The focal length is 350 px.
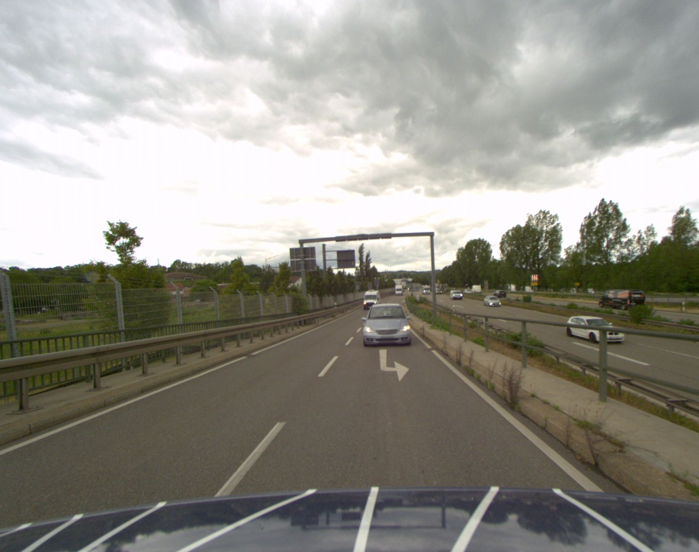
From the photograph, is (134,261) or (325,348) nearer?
(134,261)

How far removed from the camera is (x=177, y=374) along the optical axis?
8738 mm

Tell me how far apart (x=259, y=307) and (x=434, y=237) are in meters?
16.4

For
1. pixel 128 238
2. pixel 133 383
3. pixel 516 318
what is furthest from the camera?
pixel 516 318

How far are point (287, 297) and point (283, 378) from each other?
15549 mm

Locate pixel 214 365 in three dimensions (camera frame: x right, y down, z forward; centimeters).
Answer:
(-376, 254, 1005)

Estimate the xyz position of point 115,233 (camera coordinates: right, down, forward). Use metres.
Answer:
(-7.09, -1.22, 11.52)

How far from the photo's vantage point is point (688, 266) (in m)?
52.1

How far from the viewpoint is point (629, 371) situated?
45.1ft

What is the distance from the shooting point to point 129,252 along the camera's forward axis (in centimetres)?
1164

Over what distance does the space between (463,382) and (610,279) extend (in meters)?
81.1

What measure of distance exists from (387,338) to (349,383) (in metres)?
5.64

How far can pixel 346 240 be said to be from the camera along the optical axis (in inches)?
1203

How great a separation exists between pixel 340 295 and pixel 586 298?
42.3m

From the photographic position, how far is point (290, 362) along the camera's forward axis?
35.3ft

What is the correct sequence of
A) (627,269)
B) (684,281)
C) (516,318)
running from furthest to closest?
(627,269)
(684,281)
(516,318)

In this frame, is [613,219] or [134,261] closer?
[134,261]

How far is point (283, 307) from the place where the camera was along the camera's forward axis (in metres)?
22.4

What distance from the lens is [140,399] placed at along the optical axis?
6.91m

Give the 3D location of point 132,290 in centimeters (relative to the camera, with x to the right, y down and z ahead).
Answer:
(-644, 48, 1110)

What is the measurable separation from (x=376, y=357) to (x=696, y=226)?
6793 centimetres

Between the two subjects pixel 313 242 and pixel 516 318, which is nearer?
pixel 313 242

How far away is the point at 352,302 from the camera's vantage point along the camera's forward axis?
178ft
